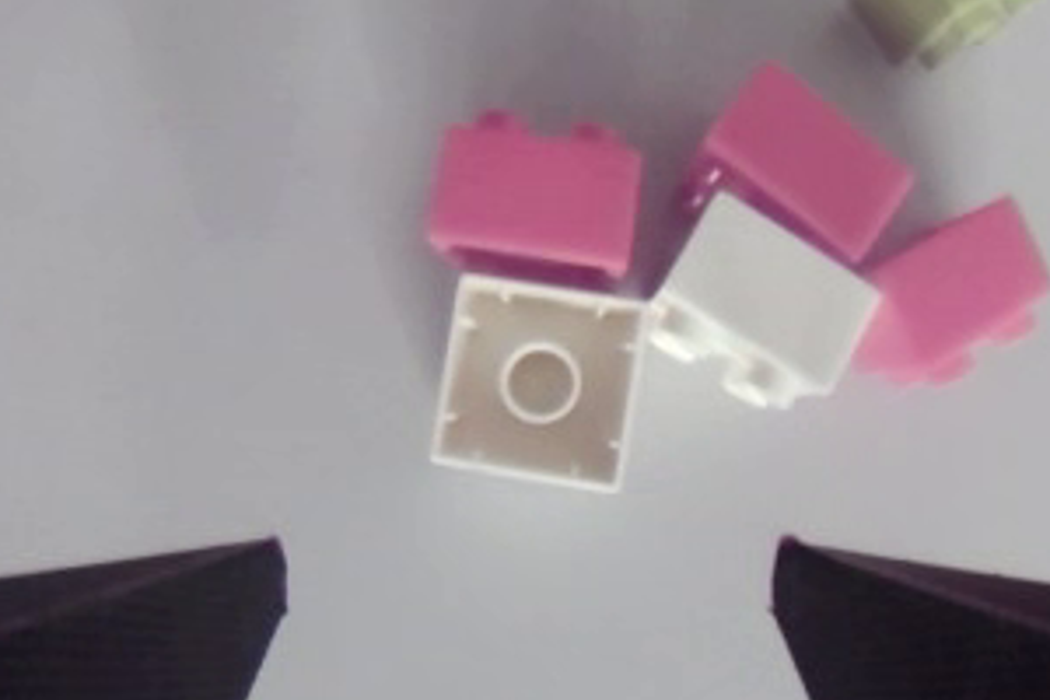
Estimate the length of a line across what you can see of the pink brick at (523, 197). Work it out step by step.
Actual span ≈ 3.2 cm
Opposite edges: (433, 185), (634, 214)
Span in the image = √((634 − 433)² + (214 − 185)²) = 203 px
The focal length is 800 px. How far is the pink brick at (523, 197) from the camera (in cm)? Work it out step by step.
Depth = focal length × actual span ÷ span in the image = 800 × 3.2 ÷ 203 = 12.6 cm
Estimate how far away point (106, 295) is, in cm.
15.7
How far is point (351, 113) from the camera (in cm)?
15.6
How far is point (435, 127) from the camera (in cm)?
15.5
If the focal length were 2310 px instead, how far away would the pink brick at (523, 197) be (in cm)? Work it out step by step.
Depth = focal length × actual span ÷ span in the image = 2310 × 3.2 ÷ 203 = 36.4 cm
